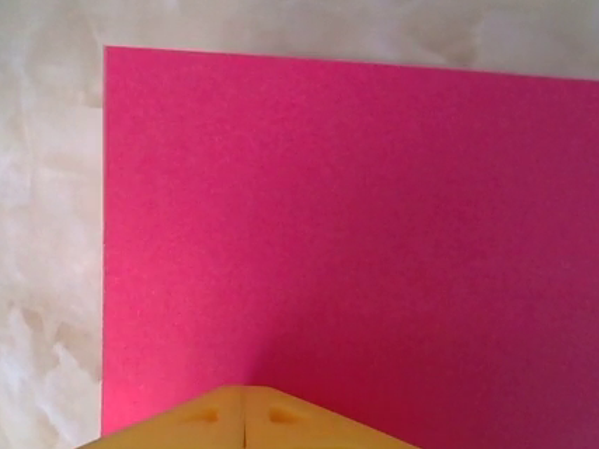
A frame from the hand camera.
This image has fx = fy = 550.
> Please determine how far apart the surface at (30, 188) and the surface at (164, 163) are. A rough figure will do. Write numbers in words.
Ninety-one millimetres.
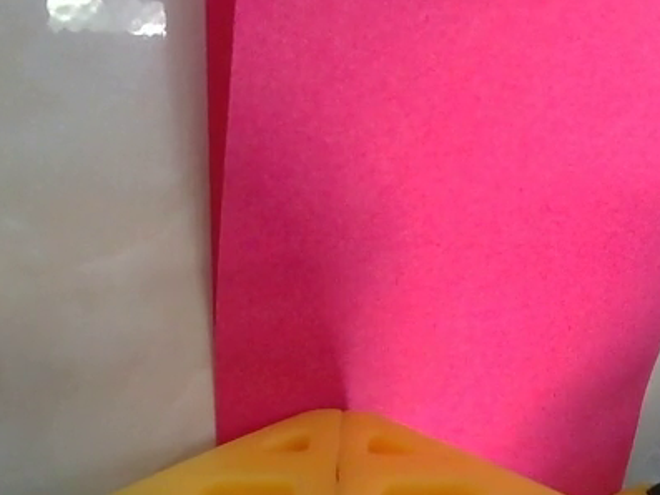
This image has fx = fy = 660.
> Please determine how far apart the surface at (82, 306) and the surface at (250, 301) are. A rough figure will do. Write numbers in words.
Seventeen millimetres.
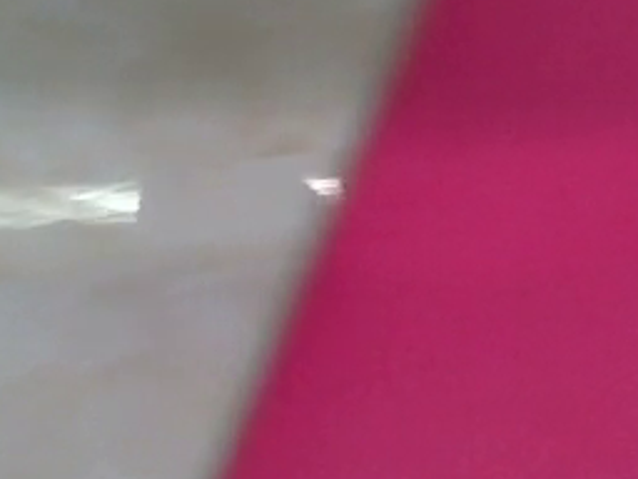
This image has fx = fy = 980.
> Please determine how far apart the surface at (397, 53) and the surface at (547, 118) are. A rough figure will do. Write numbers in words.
Thirty-one millimetres.
